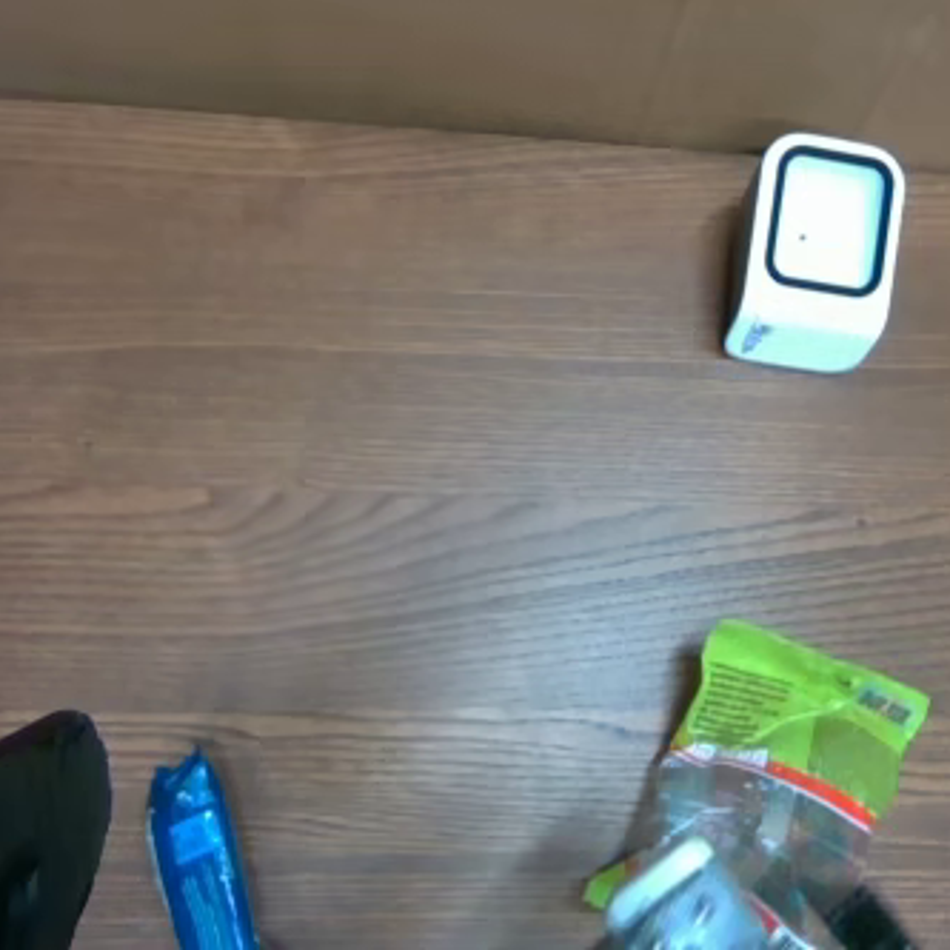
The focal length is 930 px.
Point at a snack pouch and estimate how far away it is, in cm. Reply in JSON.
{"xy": [780, 768], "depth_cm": 50.2}
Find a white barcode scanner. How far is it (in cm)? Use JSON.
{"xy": [828, 192], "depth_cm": 55.1}
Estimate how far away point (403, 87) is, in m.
0.598
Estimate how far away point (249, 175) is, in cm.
59.1
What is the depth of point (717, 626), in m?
0.539
